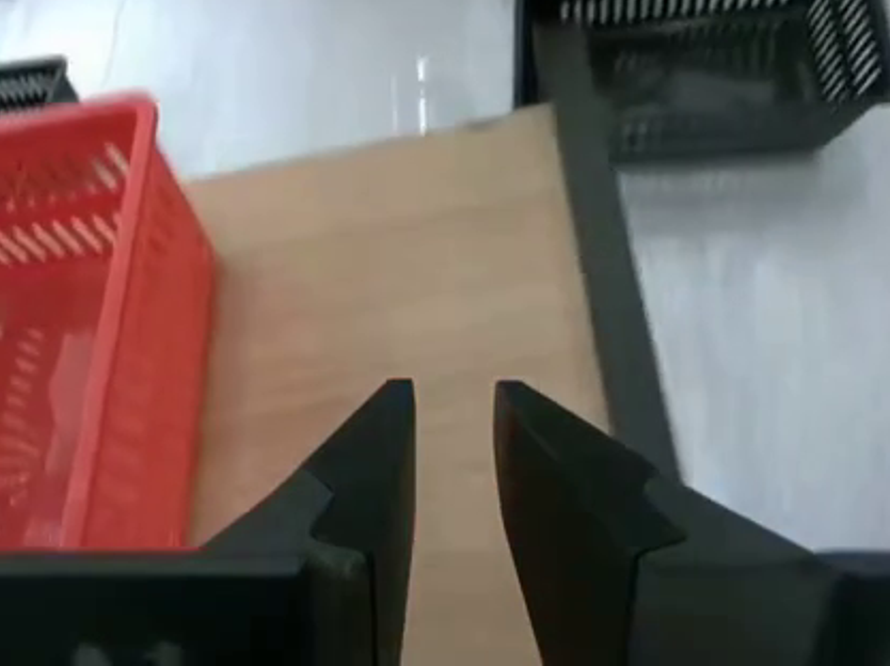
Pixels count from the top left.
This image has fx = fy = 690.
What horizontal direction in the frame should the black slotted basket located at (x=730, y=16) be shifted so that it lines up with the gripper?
left
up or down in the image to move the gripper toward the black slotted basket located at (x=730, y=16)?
up
